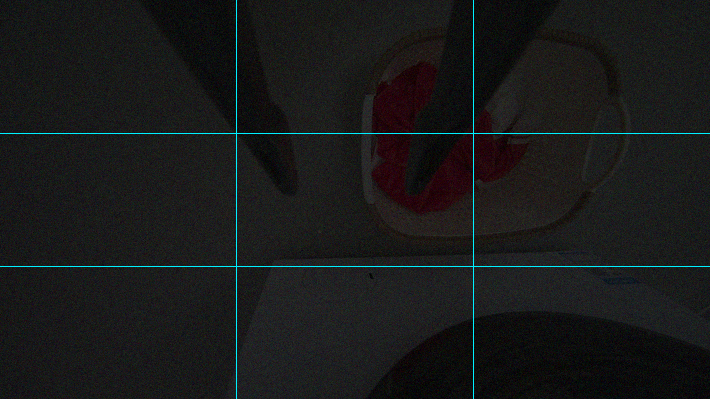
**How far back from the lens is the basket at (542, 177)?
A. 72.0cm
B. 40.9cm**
B

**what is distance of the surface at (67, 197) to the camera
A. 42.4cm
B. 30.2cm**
A

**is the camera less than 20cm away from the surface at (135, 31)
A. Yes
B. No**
B

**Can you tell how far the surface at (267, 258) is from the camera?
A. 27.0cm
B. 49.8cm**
B

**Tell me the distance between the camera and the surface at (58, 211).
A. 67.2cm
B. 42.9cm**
B

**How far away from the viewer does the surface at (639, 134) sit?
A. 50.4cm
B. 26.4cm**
A

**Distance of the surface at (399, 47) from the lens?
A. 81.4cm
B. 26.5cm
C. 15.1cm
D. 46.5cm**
B

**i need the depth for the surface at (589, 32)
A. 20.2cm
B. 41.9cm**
B

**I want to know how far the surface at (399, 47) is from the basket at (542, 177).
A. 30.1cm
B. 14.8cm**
A

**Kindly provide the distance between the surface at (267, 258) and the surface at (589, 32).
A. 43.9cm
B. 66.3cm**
B

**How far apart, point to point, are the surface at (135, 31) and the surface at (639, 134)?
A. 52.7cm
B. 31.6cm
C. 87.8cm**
C

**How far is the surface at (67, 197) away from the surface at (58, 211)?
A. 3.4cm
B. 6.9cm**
A

